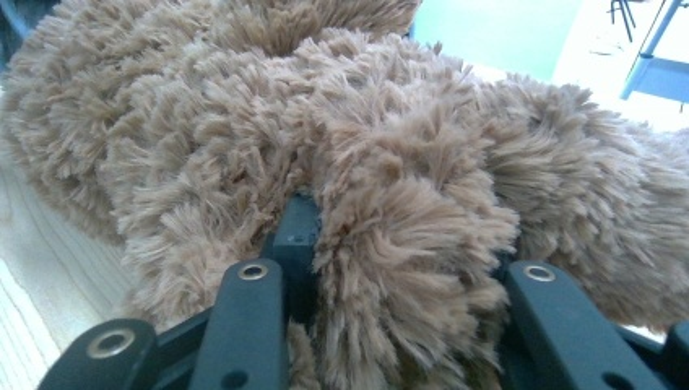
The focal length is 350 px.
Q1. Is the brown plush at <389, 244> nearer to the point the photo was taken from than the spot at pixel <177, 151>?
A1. Yep.

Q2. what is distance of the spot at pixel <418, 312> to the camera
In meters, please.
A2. 0.068m.

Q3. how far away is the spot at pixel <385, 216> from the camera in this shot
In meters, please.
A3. 0.074m.

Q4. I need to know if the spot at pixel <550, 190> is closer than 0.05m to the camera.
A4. Nope.

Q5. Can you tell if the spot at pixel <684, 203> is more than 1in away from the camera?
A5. Yep.

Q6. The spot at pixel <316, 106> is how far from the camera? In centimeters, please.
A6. 8.7cm.

